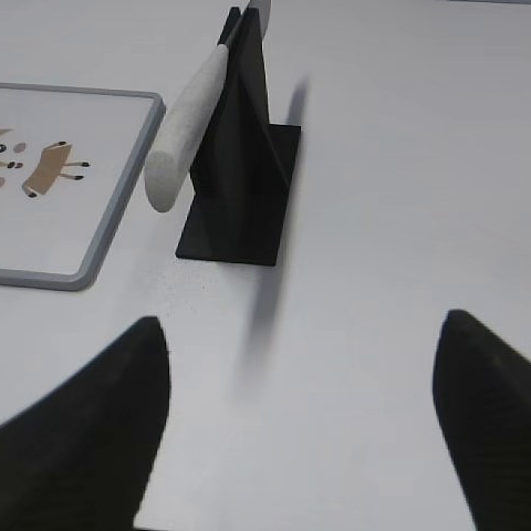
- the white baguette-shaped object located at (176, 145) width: 2.1 cm
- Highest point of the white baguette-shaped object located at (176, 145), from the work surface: 15.0 cm
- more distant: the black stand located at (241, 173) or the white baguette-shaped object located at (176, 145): the black stand
